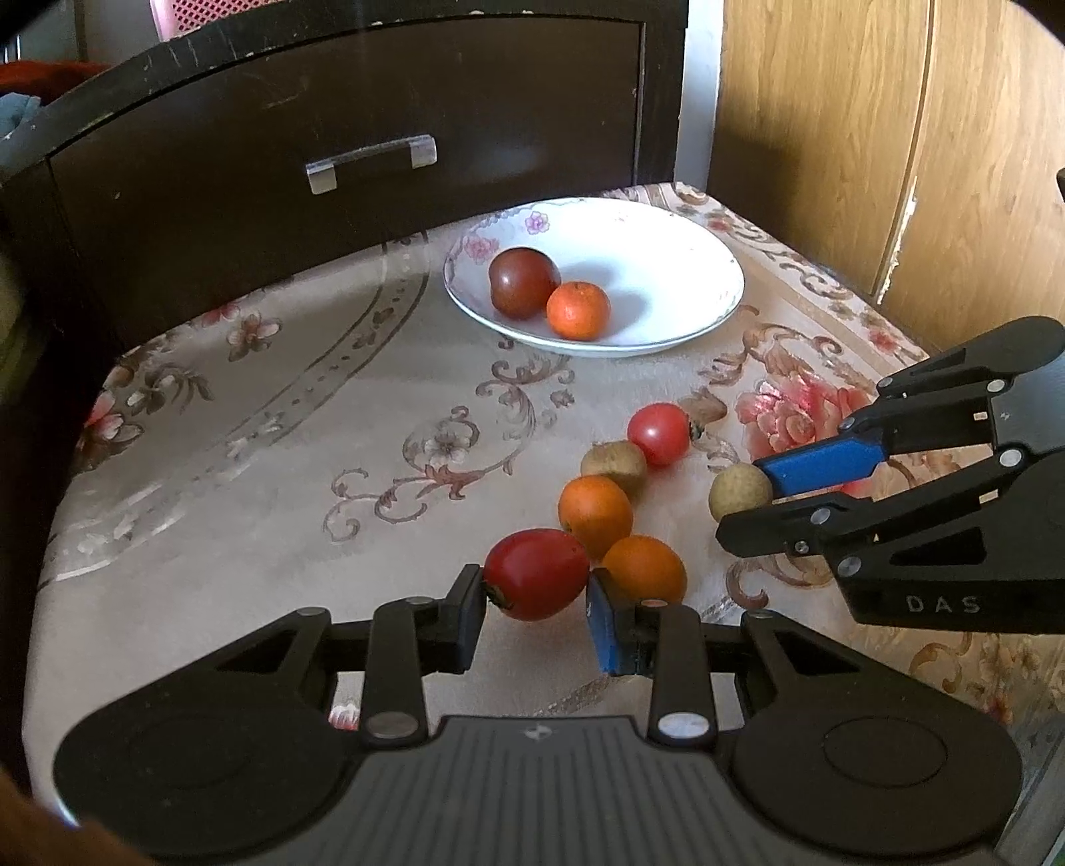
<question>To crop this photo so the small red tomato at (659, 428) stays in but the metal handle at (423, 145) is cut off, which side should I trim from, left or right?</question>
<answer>Left</answer>
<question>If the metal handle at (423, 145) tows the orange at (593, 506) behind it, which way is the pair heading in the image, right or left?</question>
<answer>Left</answer>
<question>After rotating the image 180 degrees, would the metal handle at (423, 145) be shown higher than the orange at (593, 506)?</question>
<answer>No</answer>
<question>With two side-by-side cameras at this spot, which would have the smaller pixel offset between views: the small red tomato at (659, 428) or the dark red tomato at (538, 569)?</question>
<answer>The small red tomato</answer>
